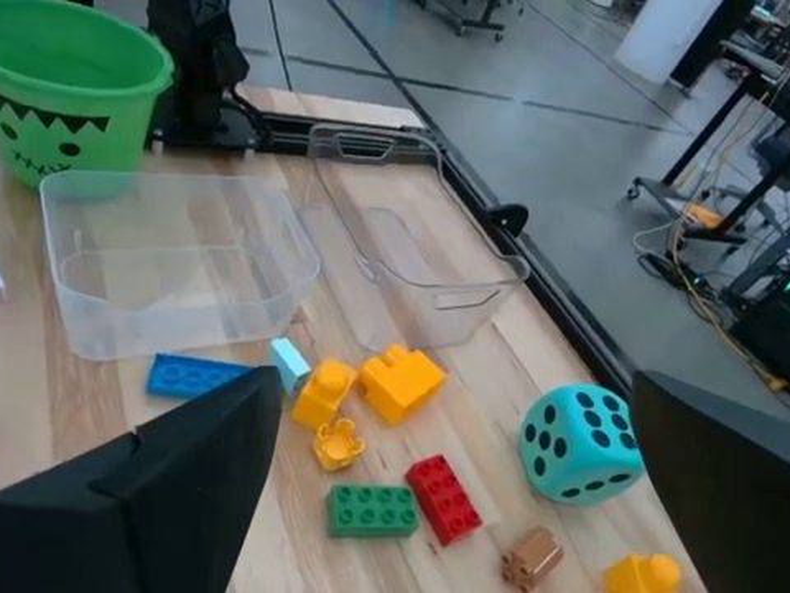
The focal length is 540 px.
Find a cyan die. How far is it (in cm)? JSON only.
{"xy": [581, 443], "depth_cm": 44.4}
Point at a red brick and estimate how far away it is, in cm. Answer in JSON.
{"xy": [441, 498], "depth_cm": 42.3}
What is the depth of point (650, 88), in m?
5.810
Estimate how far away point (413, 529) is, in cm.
40.1
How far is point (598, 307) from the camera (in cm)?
260.9
